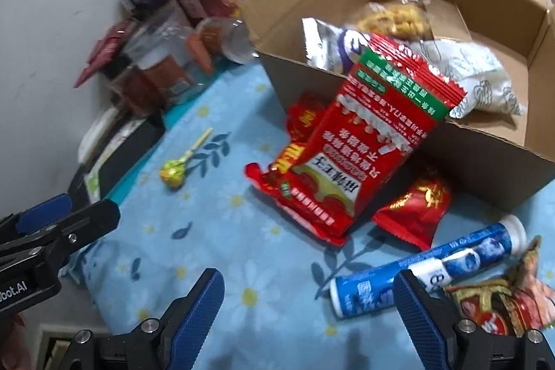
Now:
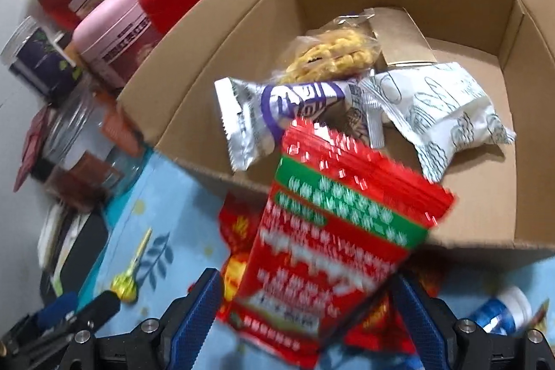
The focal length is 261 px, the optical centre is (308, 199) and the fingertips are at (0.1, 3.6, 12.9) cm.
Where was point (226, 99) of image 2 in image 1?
[310, 32]
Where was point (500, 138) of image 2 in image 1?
[513, 109]
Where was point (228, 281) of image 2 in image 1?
[284, 159]
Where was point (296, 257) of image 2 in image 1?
[359, 116]
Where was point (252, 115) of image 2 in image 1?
[328, 47]
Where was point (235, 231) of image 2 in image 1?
[302, 120]
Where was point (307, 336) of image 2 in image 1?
[344, 206]
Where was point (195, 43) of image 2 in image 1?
out of view
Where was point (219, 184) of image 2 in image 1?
[302, 78]
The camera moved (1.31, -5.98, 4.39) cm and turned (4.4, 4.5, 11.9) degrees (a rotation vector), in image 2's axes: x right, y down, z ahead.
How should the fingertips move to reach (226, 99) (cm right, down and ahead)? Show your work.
Same point in image 1: (310, 32)
Lens distortion: too large to triangulate
Estimated depth ≈ 15.9 cm
Right of the camera ≈ -5.5 cm
Down from the camera ≈ -6.6 cm
From the fingertips = (right, down, depth) - fingertips = (-5.5, -6.6, 15.9) - (0.1, 3.6, 12.9) = (-5.6, -10.2, 3.0) cm
Would closing now pinch that exact spot? no
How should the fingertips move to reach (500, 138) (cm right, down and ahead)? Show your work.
Same point in image 1: (513, 109)
Lens distortion: too large to triangulate
Estimated depth ≈ 15.2 cm
Right of the camera ≈ 14.3 cm
Down from the camera ≈ -4.5 cm
From the fingertips = (right, down, depth) - fingertips = (14.3, -4.5, 15.2) - (0.1, 3.6, 12.9) = (14.2, -8.1, 2.3) cm
Would closing now pinch that exact spot? no
